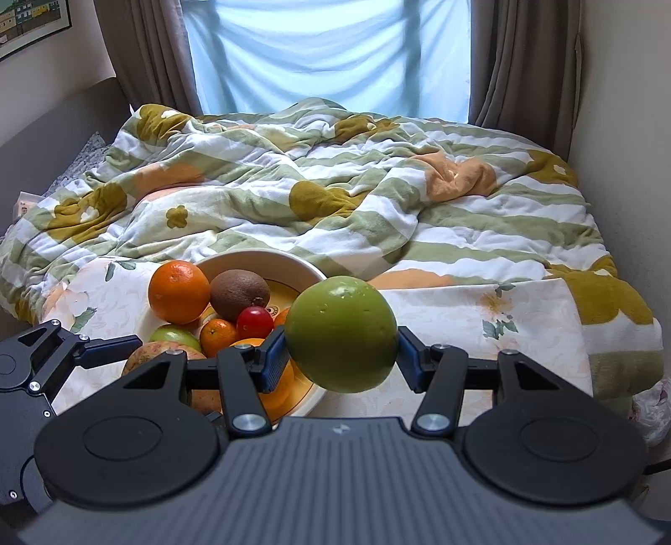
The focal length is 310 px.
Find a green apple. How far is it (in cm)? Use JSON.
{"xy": [341, 324], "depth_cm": 11.0}
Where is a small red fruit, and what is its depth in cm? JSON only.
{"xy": [255, 320], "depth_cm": 22.9}
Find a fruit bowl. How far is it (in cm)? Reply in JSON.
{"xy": [287, 275], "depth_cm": 29.4}
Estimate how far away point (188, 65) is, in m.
1.094
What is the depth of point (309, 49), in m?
1.124
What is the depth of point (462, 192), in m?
0.693
